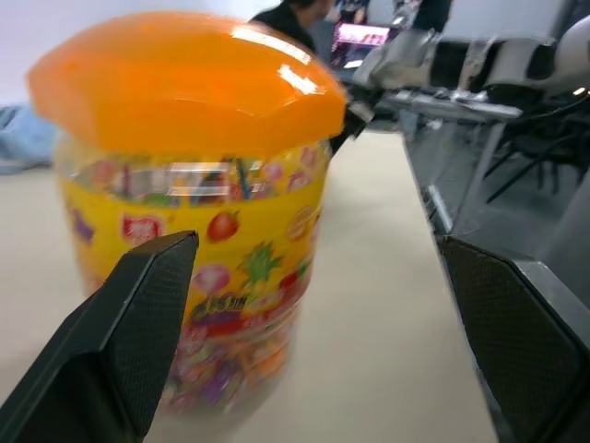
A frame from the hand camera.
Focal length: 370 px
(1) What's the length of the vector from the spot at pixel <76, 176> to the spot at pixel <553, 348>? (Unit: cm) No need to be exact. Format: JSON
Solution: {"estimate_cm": 14}
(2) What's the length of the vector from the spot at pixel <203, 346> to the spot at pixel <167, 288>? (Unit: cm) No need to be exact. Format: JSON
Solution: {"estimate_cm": 9}
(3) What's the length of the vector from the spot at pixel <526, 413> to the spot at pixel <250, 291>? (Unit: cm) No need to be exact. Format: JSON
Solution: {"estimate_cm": 10}
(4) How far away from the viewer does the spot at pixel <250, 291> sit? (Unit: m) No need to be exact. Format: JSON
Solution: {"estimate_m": 0.14}
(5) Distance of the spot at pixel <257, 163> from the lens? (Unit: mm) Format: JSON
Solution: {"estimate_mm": 124}
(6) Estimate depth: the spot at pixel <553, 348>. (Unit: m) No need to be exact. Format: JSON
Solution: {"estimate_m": 0.06}
